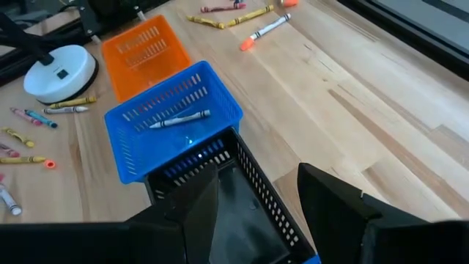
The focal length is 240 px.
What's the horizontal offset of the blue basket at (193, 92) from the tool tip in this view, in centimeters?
Left: 7.8 centimeters
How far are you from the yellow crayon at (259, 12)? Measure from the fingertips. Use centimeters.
40.6 centimeters
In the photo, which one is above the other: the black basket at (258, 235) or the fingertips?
The fingertips
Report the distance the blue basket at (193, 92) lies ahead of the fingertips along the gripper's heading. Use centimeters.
24.8 centimeters
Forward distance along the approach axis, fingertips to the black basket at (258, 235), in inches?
4.1 inches
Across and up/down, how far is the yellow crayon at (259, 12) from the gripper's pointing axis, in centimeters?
Right: 2.7 centimeters; up: 10.9 centimeters
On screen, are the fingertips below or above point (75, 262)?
Above
